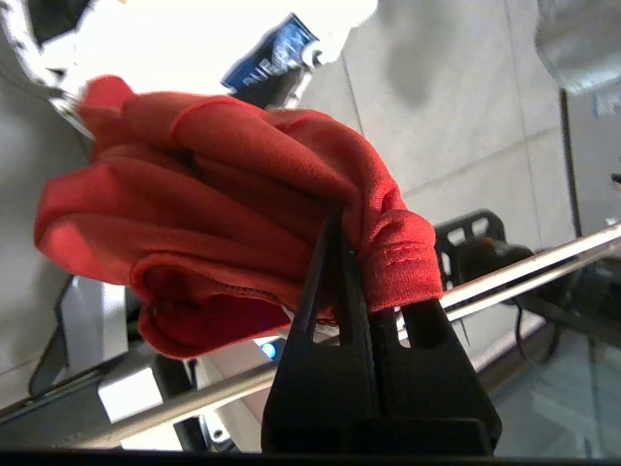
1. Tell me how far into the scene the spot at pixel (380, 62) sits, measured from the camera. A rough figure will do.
Somewhere near 1.1m.
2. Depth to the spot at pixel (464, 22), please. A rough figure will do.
I'd estimate 1.2m.
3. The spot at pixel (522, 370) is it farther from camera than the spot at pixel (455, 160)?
yes
